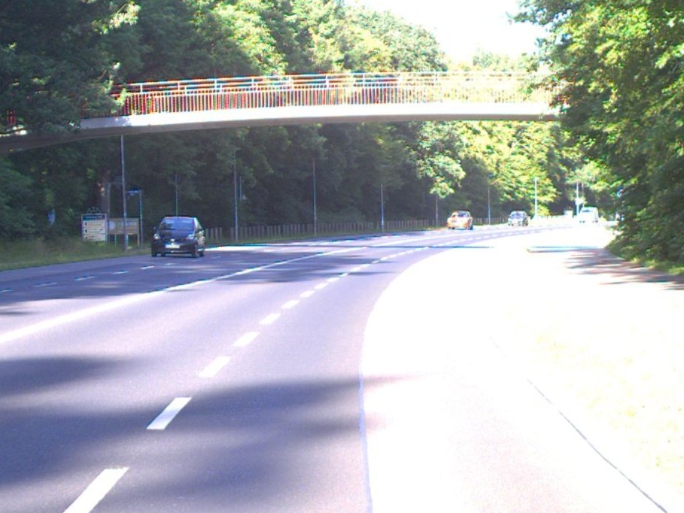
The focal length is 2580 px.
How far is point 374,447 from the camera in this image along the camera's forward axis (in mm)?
16951

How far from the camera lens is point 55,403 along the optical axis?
66.1 feet

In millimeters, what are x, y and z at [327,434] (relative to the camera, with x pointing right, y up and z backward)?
(-100, -1225, -17867)

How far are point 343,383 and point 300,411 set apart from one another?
344 centimetres

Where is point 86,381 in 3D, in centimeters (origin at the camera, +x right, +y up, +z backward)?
(-230, -112, -2323)

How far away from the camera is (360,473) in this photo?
1523cm

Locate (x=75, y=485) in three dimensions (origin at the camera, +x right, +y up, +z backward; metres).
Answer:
(-1.50, -1.28, -14.53)

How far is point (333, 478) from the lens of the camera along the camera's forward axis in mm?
15093

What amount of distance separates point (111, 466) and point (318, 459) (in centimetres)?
136

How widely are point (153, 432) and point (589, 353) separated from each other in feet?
32.8

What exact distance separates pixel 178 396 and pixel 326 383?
7.32 ft

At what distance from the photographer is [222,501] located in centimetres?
1373

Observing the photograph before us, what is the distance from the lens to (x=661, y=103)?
2240 inches

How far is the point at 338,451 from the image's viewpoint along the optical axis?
16.7 metres

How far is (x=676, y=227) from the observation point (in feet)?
240

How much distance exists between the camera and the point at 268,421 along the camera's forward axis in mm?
18950
